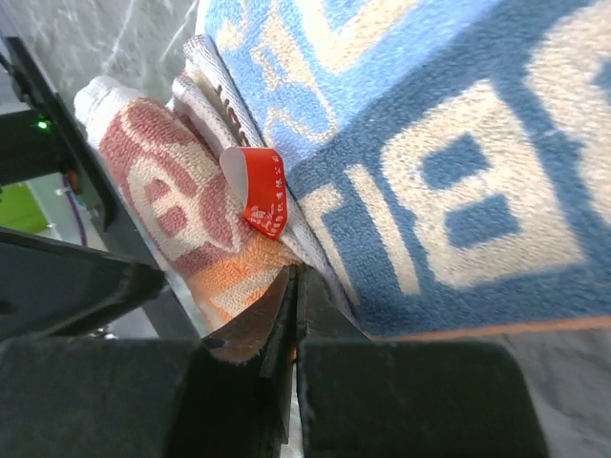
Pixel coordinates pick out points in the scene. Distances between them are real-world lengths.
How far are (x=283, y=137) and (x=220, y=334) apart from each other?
0.254 ft

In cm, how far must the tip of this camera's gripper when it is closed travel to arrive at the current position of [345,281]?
2.0

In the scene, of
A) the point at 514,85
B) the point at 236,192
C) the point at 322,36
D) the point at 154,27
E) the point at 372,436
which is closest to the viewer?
the point at 372,436

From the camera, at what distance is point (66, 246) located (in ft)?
0.397

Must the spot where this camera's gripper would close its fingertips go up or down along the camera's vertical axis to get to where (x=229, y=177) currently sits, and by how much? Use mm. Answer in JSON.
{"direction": "up", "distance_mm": 36}

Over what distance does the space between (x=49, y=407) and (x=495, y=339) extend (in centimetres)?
10.6

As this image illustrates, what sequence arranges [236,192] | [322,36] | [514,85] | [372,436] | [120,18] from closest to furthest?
[372,436] → [514,85] → [322,36] → [236,192] → [120,18]

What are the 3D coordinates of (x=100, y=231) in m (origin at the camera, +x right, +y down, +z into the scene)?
(-0.231, 0.005, 0.406)

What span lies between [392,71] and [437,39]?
0.55 inches

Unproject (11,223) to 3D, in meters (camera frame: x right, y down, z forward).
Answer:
(-0.756, -0.008, 0.932)

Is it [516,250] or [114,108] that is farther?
[114,108]

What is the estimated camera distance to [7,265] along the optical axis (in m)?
0.115

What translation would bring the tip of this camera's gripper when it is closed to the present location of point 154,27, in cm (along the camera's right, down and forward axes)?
(-6.8, -11.1, 2.3)

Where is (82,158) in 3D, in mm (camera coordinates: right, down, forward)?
(-212, -63, 341)

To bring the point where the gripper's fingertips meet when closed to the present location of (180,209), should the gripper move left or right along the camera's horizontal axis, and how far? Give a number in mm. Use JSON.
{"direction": "left", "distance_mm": 43}

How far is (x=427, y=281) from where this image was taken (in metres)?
0.114

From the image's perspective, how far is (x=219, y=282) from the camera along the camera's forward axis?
0.475ft

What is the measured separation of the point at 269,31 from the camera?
119 millimetres

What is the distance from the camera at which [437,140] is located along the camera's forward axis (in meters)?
0.095

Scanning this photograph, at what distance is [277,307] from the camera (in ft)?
0.321

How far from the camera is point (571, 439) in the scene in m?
0.101

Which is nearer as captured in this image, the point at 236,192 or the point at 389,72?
the point at 389,72

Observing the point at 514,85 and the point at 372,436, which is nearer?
the point at 372,436

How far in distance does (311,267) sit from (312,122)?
0.052 metres

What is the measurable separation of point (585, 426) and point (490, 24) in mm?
102

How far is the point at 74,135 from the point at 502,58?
0.375m

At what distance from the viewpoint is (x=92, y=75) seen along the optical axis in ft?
0.843
